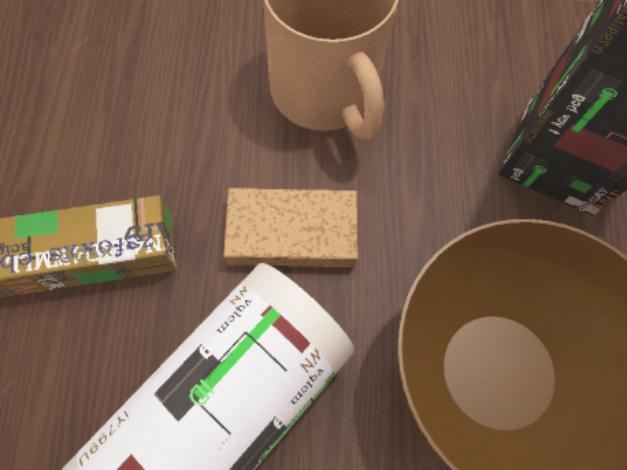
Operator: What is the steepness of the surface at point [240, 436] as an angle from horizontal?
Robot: around 38°
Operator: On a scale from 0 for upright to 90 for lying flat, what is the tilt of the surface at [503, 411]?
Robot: around 90°
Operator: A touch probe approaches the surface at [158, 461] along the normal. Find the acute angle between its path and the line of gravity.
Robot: around 3°
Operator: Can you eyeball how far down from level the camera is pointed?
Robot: around 71°
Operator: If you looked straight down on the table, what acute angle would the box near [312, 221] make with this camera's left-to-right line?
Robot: around 1°
